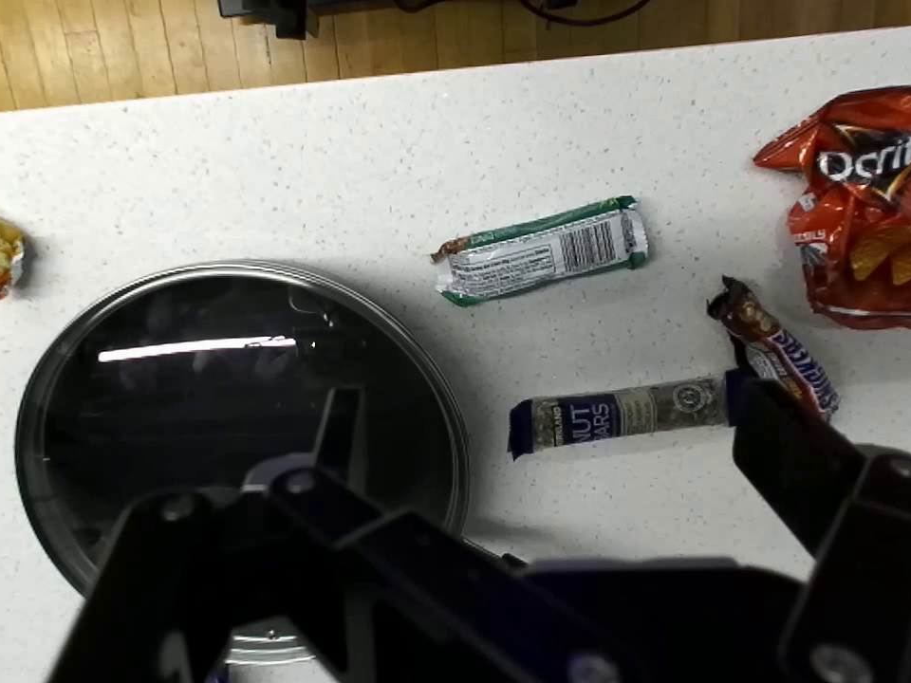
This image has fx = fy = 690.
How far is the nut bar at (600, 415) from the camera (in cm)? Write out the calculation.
Real span: about 14.7 cm
Opposite edges: (509, 430), (727, 396)
Span in the image = sqrt((727 - 509)^2 + (430 - 396)^2) = 221 px
Distance = focal length * real span / span in the image = 690 * 14.7 / 221 = 45.9 cm
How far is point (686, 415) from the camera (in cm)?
46.2
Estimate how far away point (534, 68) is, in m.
0.413
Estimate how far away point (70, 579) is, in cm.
45.2
